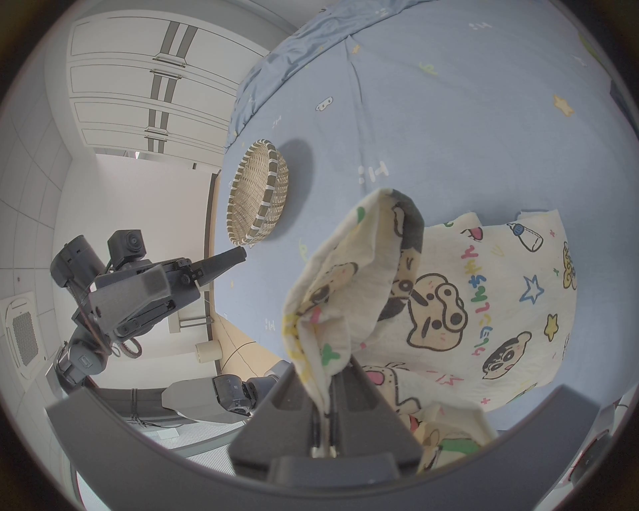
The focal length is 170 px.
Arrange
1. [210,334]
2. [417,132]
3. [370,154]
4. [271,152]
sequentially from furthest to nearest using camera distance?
[210,334] → [271,152] → [370,154] → [417,132]

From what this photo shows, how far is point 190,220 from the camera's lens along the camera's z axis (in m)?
2.604

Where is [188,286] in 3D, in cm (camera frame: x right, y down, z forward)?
(-12.8, 3.0, 14.3)

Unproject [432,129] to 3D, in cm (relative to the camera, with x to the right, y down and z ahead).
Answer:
(15.9, -17.7, 18.0)

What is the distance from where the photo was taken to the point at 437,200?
0.604 feet

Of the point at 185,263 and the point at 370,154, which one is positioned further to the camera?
the point at 370,154

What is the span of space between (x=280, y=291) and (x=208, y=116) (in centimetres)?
162.0

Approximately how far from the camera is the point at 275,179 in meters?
0.306

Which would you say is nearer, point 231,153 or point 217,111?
point 231,153

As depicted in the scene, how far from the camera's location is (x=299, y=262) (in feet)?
1.159

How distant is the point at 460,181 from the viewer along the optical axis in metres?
0.163

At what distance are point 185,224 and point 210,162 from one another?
1464 millimetres

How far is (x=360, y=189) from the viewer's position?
260 millimetres

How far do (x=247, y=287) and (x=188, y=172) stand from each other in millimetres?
3350

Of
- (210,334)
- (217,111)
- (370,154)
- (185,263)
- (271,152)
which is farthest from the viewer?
(210,334)

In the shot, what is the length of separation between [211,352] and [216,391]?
276.5 centimetres

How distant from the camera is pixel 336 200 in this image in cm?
29.3

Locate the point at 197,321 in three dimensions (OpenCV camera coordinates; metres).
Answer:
(-2.082, 1.120, 2.485)

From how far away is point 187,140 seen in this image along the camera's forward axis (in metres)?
1.232

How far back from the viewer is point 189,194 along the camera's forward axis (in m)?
2.570

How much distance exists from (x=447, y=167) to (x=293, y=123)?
41.5 centimetres

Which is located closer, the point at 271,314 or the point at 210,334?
the point at 271,314

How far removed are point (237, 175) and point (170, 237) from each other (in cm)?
297.5
